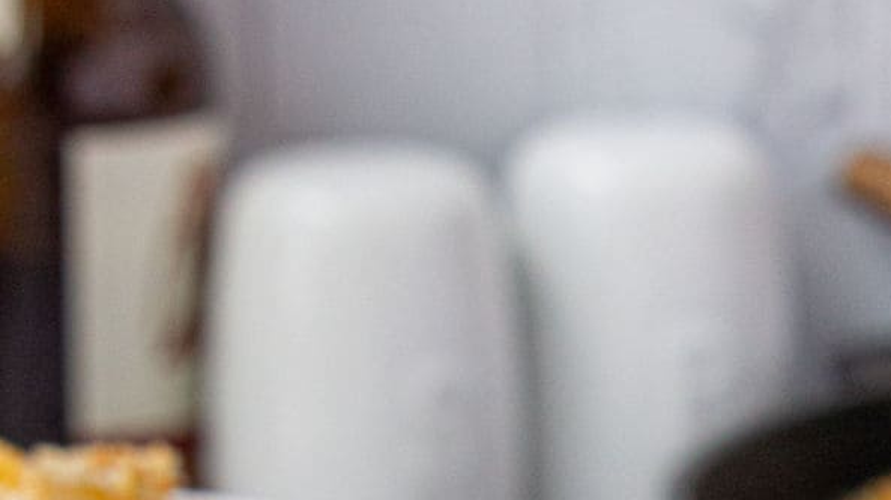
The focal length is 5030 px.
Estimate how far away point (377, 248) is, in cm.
112.0
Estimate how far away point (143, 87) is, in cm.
110.2
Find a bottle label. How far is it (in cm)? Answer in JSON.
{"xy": [135, 272], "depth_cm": 112.1}
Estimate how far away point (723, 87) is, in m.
1.22
